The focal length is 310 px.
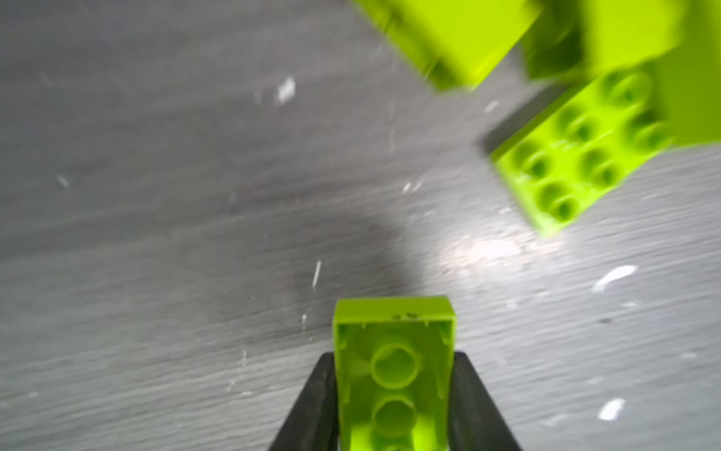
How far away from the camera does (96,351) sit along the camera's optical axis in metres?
0.123

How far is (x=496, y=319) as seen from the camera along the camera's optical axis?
0.120 metres

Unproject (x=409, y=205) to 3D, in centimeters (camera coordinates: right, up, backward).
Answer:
(1.7, 0.7, -10.6)

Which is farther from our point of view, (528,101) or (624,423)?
(624,423)

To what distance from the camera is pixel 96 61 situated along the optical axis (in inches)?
3.67

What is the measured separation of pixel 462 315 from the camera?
0.119 metres

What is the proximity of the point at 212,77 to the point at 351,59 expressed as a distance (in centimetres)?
4.2

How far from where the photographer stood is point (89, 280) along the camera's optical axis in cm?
11.5

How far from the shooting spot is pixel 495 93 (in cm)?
9.4

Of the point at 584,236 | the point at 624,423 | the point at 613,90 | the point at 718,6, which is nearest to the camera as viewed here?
the point at 718,6

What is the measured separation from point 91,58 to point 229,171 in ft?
0.151

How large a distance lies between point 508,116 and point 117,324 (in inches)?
5.83

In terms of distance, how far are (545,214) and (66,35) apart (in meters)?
0.147

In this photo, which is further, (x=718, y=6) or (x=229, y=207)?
(x=229, y=207)

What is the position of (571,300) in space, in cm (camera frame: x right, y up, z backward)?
(8.3, -2.7, -11.8)

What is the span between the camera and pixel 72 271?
0.114 metres

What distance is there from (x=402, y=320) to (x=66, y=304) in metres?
0.114

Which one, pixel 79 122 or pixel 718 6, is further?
pixel 79 122

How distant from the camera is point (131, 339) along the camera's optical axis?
0.122 meters

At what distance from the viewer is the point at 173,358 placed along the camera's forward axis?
12.4cm

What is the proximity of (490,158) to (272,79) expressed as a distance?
72 millimetres

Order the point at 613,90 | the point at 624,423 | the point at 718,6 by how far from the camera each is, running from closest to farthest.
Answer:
the point at 718,6, the point at 613,90, the point at 624,423

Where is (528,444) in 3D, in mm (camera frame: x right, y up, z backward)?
(74, -89, -139)
